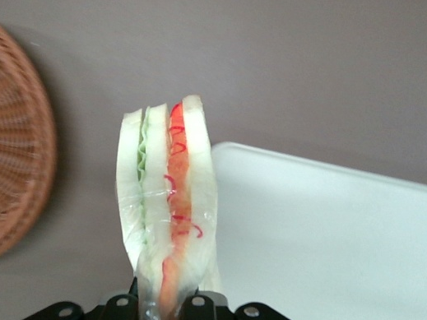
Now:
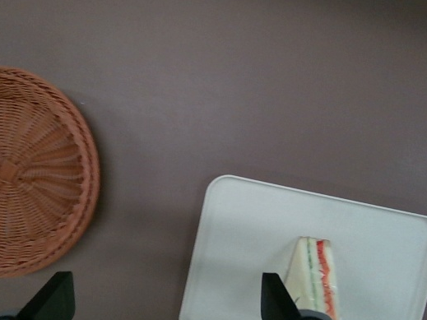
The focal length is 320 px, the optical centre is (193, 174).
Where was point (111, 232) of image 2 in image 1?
[79, 215]
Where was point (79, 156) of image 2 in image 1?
[31, 116]
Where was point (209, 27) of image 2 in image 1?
out of view
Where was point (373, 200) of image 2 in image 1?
[418, 177]
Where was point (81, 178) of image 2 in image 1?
[36, 145]
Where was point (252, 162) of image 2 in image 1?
[263, 126]
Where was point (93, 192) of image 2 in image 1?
[48, 164]
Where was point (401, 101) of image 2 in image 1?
out of view
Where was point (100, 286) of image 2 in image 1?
[68, 281]
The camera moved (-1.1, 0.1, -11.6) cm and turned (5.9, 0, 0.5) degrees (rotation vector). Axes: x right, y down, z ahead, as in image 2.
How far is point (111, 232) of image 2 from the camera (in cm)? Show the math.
Same point in image 1: (79, 215)
Lens distortion: small
With the camera's turn undone = (79, 215) rotated by (-5.9, 0, -0.5) degrees = (77, 250)
Disparity in x = 77 - 111 = -34 px
Pixels from centre = 77 - 193 = -116 px
Depth = (focal length * move right - pixels from centre * move ahead) / disparity = (320 * (-1.1) - (-116) * (-11.6)) / (-34) = (-352 - 1345.6) / (-34) = -1697.6 / (-34) = 49.9 cm
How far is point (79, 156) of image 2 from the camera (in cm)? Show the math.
Same point in image 1: (31, 116)
Lens distortion: small
With the camera's turn undone = (31, 116) rotated by (-5.9, 0, -0.5) degrees = (33, 151)
Disparity in x = 33 - 79 = -46 px
Pixels from centre = 33 - 193 = -160 px
Depth = (focal length * move right - pixels from centre * move ahead) / disparity = (320 * (-1.1) - (-160) * (-11.6)) / (-46) = (-352 - 1856) / (-46) = -2208 / (-46) = 48.0 cm
